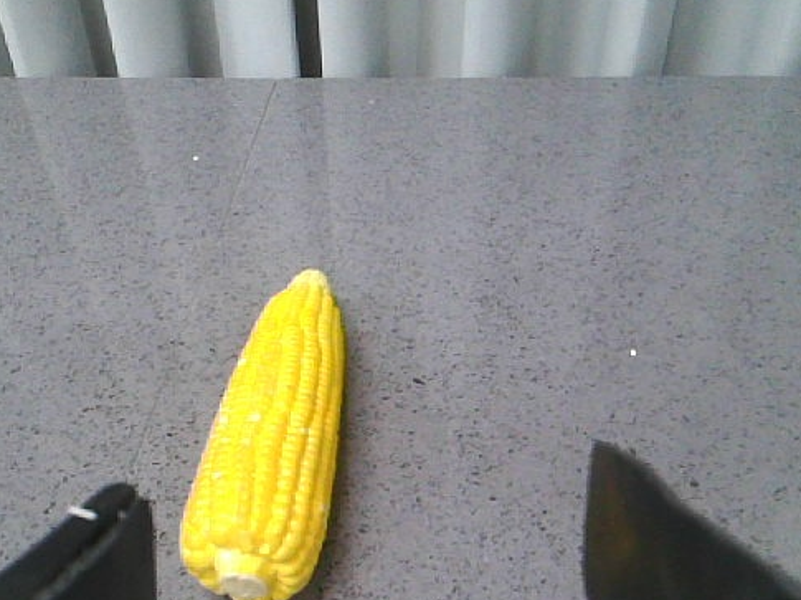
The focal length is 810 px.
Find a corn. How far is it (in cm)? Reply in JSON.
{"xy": [258, 504], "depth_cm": 27.6}
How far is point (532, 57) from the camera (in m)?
0.675
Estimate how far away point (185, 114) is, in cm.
62.3
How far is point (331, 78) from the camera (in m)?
0.681
